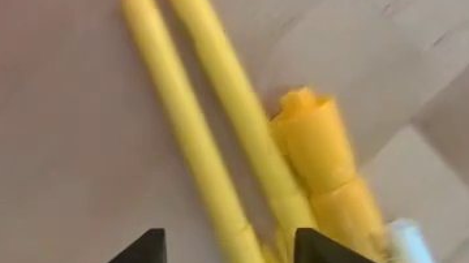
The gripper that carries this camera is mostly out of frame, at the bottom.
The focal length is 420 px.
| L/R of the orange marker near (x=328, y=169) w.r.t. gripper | right |
